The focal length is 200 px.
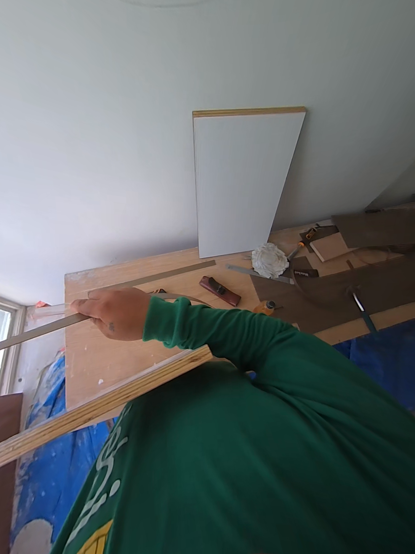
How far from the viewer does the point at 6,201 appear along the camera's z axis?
0.91 m

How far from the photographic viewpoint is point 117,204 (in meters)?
1.06

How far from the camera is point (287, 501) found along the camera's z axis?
14.5 cm

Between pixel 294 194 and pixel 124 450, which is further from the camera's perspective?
pixel 294 194

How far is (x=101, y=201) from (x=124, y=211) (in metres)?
0.12

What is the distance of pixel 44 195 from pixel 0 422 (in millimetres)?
1227

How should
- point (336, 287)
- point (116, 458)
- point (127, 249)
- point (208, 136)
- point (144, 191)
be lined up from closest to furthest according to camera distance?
1. point (116, 458)
2. point (208, 136)
3. point (336, 287)
4. point (144, 191)
5. point (127, 249)

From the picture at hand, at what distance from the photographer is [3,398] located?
1.07m

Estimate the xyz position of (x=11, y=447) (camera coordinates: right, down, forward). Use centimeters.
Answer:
(-22.9, 19.8, 22.8)

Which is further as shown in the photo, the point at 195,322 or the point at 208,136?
the point at 208,136

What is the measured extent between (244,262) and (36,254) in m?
1.18

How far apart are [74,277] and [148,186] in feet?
1.86

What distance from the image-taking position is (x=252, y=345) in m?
0.34

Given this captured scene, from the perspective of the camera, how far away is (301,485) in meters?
0.15

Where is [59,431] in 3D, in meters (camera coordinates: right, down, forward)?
(-0.178, 0.186, 0.235)

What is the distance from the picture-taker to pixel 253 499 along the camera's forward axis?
15.0 centimetres

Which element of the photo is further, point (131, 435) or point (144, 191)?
point (144, 191)

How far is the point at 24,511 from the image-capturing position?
1019 millimetres

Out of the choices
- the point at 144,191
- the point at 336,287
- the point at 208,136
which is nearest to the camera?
the point at 208,136

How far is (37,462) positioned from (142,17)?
2.18m

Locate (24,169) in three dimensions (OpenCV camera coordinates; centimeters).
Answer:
(-81.5, -47.9, 87.4)

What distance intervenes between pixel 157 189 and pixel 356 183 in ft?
3.45

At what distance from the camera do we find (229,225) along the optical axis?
911 mm
